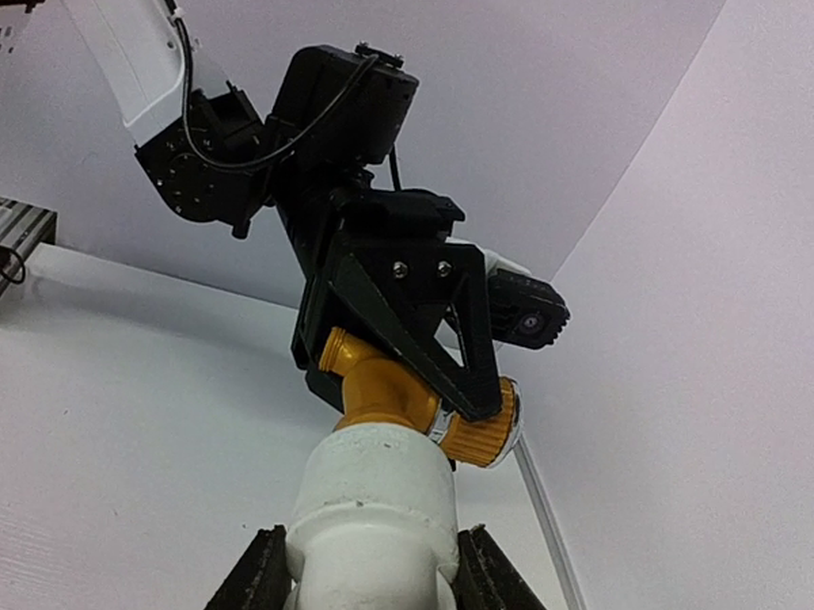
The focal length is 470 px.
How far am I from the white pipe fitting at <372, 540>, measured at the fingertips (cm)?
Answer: 1.8
